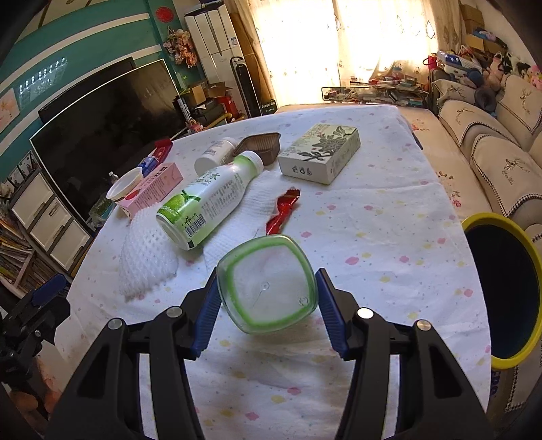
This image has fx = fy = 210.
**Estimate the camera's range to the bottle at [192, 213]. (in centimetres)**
20.3 centimetres

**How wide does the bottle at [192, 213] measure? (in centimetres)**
5.6 centimetres

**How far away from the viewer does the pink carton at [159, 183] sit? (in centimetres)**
32.1 centimetres

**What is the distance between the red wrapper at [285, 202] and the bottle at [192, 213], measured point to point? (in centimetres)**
9.9 centimetres

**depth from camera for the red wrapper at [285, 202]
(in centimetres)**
22.8 centimetres

